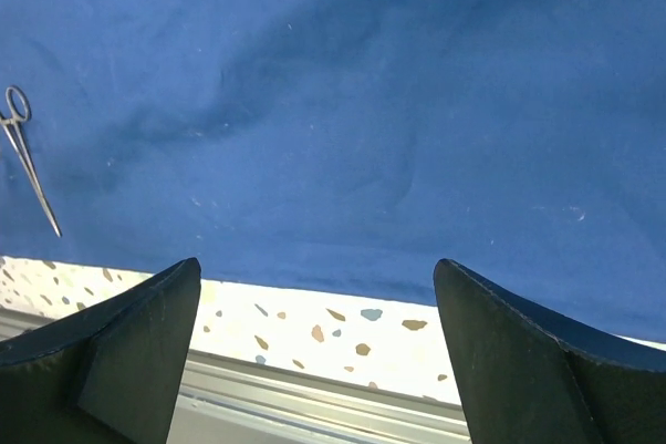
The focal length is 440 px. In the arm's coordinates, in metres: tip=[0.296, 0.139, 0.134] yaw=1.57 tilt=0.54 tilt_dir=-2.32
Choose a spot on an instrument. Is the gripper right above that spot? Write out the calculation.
Instrument: pixel (10, 123)
Going straight down, the gripper lands at: (401, 152)
Error right in the picture ≈ -0.341 m
Error up in the picture ≈ -0.026 m (as if seen from straight overhead; perspective puts the point's pixel above the landing spot)
Picture right, in the arm's axes = (cos(yaw), sin(yaw)) = (cos(1.57), sin(1.57)) = (0.001, 1.000)
Picture up, in the arm's axes = (-sin(yaw), cos(yaw)) = (-1.000, 0.001)
Move = error right × picture right + error up × picture up = -0.341 × (0.001, 1.000) + (-0.026) × (-1.000, 0.001) = (0.026, -0.341) m
New position = tip + move = (0.296, 0.139) + (0.026, -0.341) = (0.322, -0.202) m
Distance to move = √(0.026² + (-0.341)²) = 0.342 m
Lined up (within 0.02 m)? 0.342 ≥ 0.02, so no
